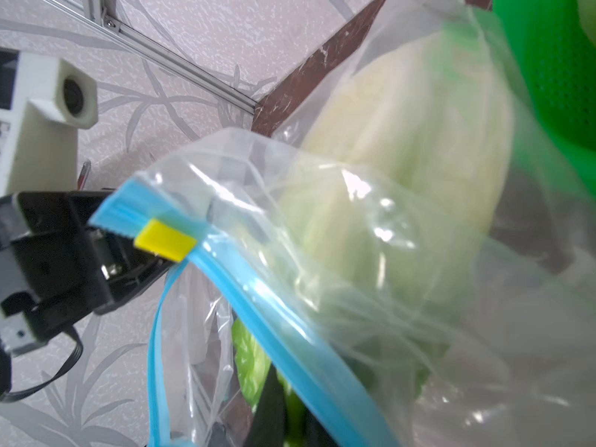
Operator: What depth does the camera see the surface at (213, 101) at? No need to be exact.
Robot: 29 in
Operator: Given 10 in, is the surface at (147, 138) nearer the camera than that? Write 1 for yes and 0 for no.
Robot: 0
Operator: Work out how far the surface at (101, 27) is from the camera's viewpoint. No need to be exact.
Robot: 22 in
Operator: Please report the distance between the lens and the surface at (136, 135). No need to be exact.
Robot: 24 in
